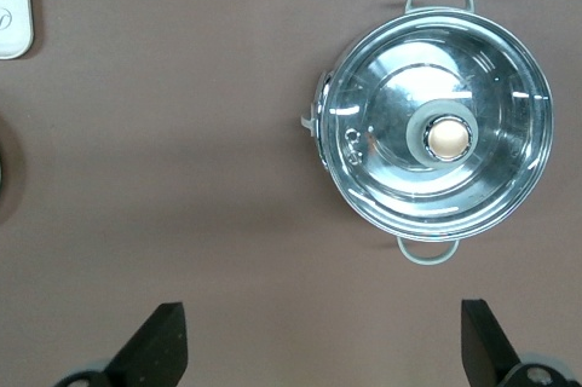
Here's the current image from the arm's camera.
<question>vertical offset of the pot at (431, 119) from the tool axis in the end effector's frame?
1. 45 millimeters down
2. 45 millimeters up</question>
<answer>2</answer>
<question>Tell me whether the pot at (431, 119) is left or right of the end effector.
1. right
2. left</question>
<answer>1</answer>
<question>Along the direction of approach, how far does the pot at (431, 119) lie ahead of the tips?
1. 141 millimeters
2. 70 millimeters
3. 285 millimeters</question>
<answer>3</answer>
